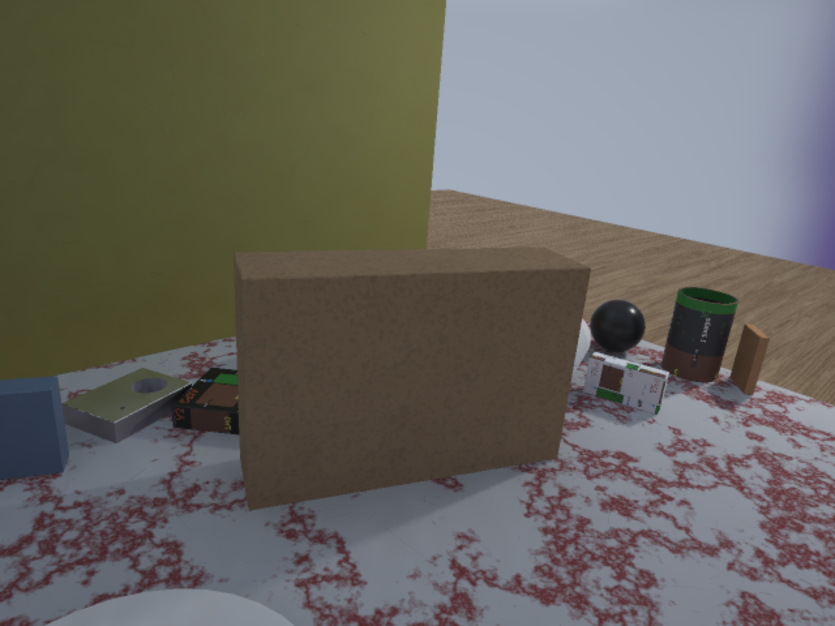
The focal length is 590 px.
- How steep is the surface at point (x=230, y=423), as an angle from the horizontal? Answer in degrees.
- 90 degrees.
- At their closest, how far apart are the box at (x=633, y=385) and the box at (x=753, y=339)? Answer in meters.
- 0.12m.
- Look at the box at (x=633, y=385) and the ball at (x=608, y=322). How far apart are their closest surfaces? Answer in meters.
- 0.10m.
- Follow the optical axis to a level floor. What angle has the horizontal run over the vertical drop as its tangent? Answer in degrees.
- 70 degrees.
